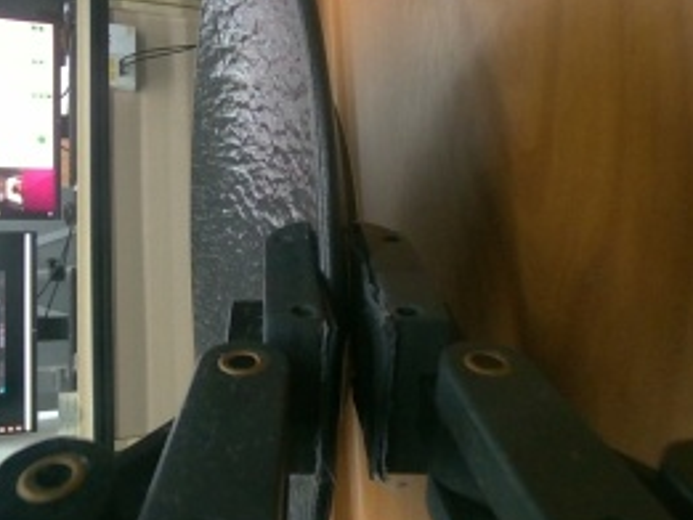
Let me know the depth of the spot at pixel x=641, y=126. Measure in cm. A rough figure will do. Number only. 13
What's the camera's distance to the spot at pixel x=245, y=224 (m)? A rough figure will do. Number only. 0.18
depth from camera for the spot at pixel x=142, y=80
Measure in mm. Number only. 1475
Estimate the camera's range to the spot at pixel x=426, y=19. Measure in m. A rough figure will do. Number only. 0.20
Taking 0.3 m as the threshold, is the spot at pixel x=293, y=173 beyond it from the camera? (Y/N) N
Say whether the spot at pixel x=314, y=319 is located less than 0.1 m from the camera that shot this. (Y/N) Y
